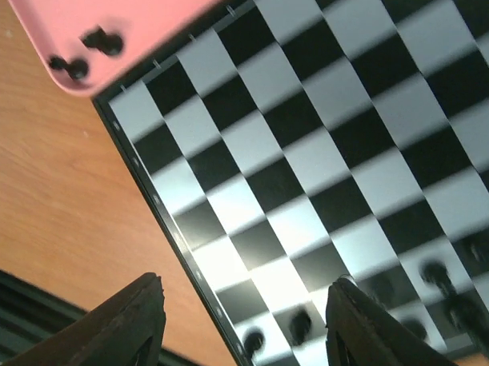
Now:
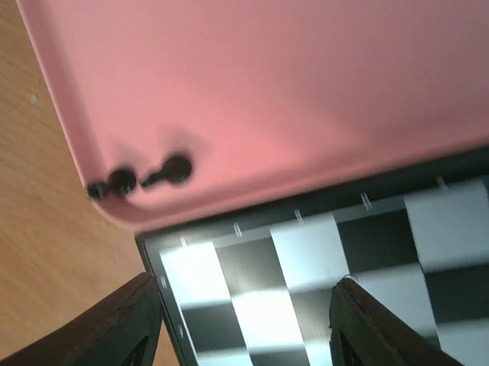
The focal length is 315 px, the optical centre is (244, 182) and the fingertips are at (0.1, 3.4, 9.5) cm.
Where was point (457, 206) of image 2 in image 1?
out of view
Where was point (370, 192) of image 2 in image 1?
[231, 3]
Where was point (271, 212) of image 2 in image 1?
[174, 42]
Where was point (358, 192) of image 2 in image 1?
[224, 6]
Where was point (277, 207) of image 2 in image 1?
[177, 37]
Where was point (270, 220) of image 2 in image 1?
[175, 47]
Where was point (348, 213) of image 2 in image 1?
[222, 23]
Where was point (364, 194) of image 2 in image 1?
[228, 6]
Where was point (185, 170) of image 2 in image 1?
[116, 44]
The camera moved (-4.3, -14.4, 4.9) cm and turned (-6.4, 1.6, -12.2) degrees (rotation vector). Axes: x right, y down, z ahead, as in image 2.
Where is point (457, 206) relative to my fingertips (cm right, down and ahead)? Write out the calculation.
Same point in image 1: out of view, so can't triangulate
Estimated depth ≈ 13.4 cm
Right of the camera = (x − centre x) × depth ÷ focal length = (457 − 244) × 13.4 ÷ 315 = 9.1 cm
Down from the camera = (y − centre y) × depth ÷ focal length = (206 − 182) × 13.4 ÷ 315 = 1.0 cm
Offset = (right, down, depth) − fingertips = (9.1, 1.0, 13.4) − (0.1, 3.4, 9.5) = (9.0, -2.4, 3.9) cm
Between the fingers? no
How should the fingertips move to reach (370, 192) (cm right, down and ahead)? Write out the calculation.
Same point in image 1: (231, 3)
Lens distortion: small
Without the rotation = (231, 3) rotated by (6.4, -1.6, 12.2) degrees = (266, -46)
Disparity in y = -46 − 192 = -238 px
Pixels from centre = -46 − 182 = -228 px
Depth = (focal length × move down − pixels from centre × move ahead) ÷ disparity = (315 × (-14.4) − (-228) × 4.9) ÷ (-238) = (-4536 − (-1117.2)) ÷ (-238) = -3418.8 ÷ (-238) = 14.4 cm
Right of the camera = (x − centre x) × depth ÷ focal length = (370 − 244) × 14.4 ÷ 315 = 5.8 cm
Down from the camera = (y − centre y) × depth ÷ focal length = (192 − 182) × 14.4 ÷ 315 = 0.5 cm
Offset = (right, down, depth) − fingertips = (5.8, 0.5, 14.4) − (0.1, 3.4, 9.5) = (5.7, -2.9, 4.9) cm
Between the fingers? no
